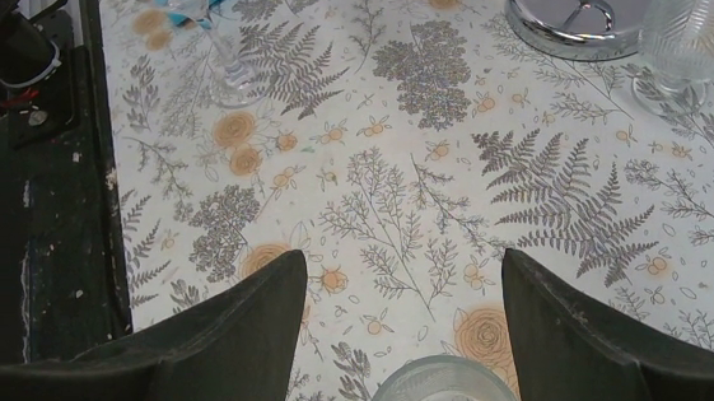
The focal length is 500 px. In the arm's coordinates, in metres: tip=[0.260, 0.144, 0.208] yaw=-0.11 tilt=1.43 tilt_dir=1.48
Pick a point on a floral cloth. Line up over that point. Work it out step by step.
Floral cloth: pixel (414, 144)
Spot straight below the gripper: (450, 390)
Offset right in the picture ≈ -0.022 m
Offset up in the picture ≈ 0.192 m
Picture right, in the arm's axes = (cos(yaw), sin(yaw)) = (cos(-0.11), sin(-0.11)) = (0.994, -0.110)
Picture up, in the arm's axes = (-sin(yaw), cos(yaw)) = (0.110, 0.994)
Move = offset right × picture right + offset up × picture up = -0.022 × (0.994, -0.110) + 0.192 × (0.110, 0.994) = (-0.001, 0.193) m
New position = tip + move = (0.260, 0.144) + (-0.001, 0.193) = (0.259, 0.337) m
Distance to move = √((-0.001)² + 0.193²) = 0.193 m
Lined up already (within 0.02 m)? 0.193 ≥ 0.02, so no
